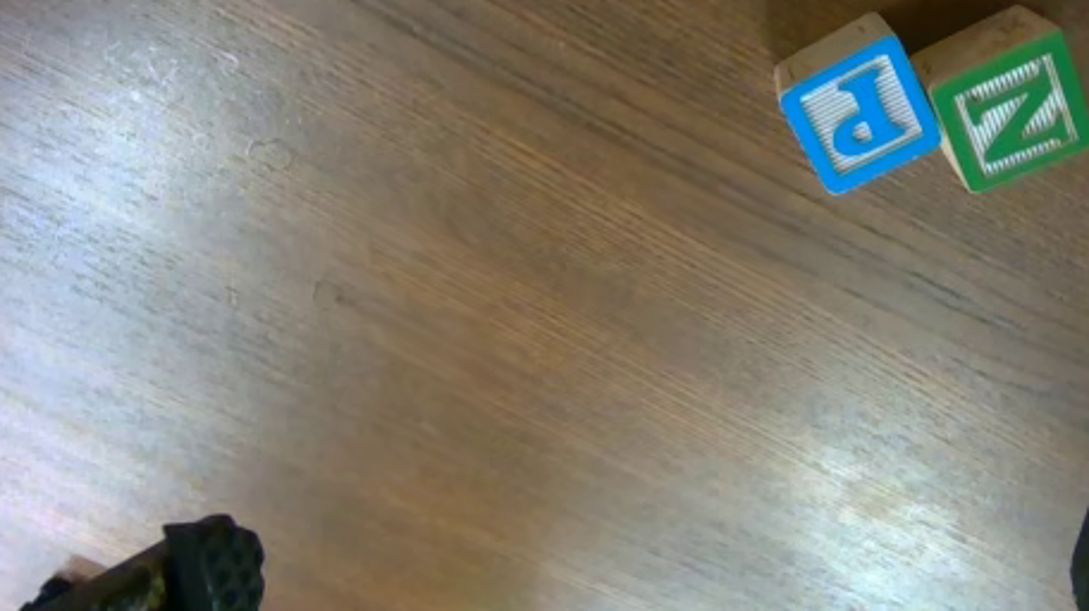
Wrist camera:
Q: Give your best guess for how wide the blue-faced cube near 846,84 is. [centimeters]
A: Somewhere near 2.9cm.
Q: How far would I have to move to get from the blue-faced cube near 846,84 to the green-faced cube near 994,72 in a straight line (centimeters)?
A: Straight line: 3.3cm.
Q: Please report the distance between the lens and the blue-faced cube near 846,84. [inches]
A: It's 7.1in away.
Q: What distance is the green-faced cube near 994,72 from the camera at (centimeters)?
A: Approximately 17.4cm.
